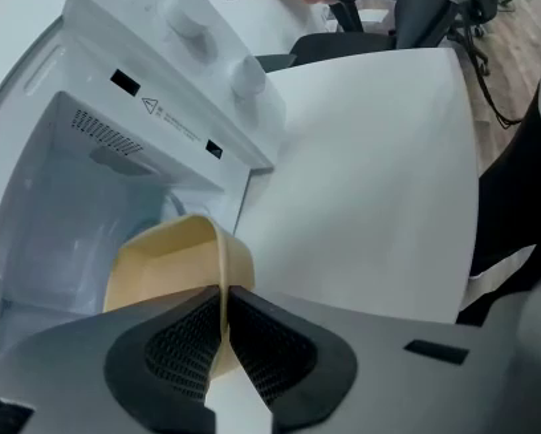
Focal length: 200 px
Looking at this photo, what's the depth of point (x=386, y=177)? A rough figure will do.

19 centimetres from the camera.

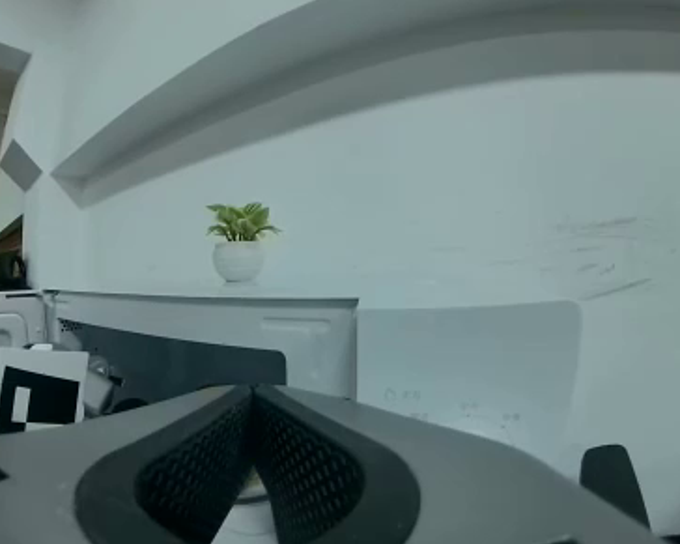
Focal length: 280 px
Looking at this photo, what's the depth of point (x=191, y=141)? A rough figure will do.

66 centimetres from the camera.

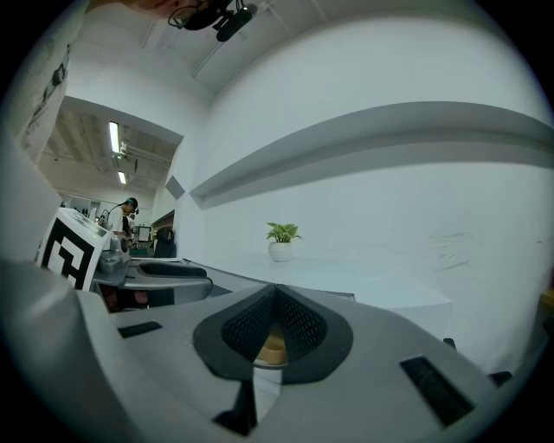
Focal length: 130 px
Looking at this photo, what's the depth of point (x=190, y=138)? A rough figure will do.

117 centimetres from the camera.

